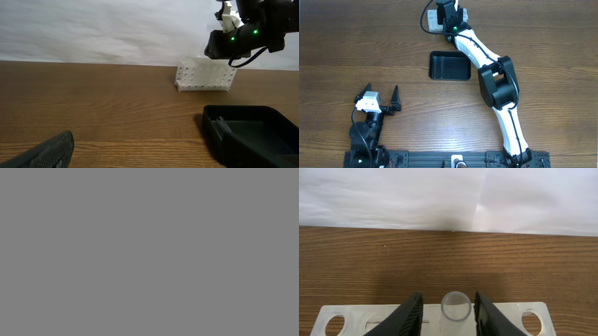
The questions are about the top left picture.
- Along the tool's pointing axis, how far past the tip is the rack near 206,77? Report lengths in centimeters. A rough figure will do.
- Around 36 centimeters.
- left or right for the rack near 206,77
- Right.
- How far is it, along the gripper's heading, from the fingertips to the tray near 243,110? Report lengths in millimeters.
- Around 230 millimeters.
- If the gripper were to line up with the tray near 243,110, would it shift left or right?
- Right.
